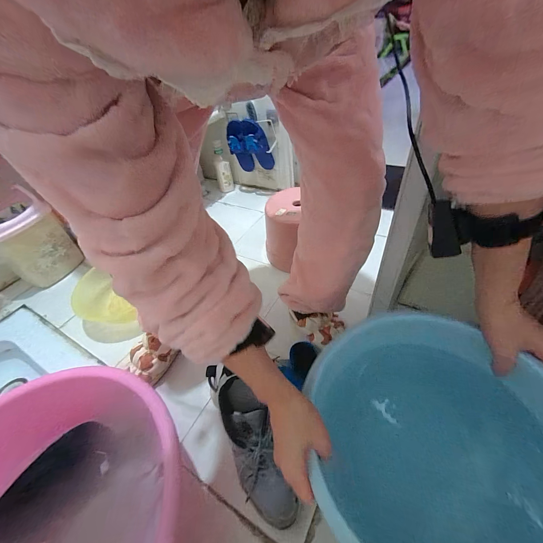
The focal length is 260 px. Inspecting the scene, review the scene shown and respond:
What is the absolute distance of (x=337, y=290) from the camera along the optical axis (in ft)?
1.75

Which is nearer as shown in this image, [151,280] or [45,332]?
[151,280]

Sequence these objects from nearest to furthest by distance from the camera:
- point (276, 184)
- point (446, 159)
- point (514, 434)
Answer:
point (446, 159) → point (514, 434) → point (276, 184)

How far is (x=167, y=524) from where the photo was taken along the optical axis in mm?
349

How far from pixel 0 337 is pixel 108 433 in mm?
705

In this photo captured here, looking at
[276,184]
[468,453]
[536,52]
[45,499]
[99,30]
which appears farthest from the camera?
[276,184]

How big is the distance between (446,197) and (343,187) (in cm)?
13.3

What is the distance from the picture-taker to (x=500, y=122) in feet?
0.67

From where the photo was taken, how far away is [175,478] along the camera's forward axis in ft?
1.27

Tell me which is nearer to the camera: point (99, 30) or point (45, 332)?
point (99, 30)

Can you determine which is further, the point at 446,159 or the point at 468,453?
the point at 468,453

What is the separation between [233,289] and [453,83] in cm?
25.4

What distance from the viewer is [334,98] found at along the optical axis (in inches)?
13.93

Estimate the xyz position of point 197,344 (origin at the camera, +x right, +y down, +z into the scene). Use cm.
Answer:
(-7.3, 7.2, 25.6)

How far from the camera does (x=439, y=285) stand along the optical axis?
68.9 cm

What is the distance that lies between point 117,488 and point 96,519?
4.4 cm

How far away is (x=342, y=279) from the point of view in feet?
1.67

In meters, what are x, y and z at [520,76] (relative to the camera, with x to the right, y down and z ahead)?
(0.172, -0.135, 0.179)

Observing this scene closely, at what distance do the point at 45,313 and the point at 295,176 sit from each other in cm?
113.8

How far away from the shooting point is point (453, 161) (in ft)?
0.91

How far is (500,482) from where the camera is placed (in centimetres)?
34.0

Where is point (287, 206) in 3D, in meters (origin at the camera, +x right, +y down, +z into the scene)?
(0.052, -0.212, 0.848)

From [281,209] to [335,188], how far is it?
1.401ft
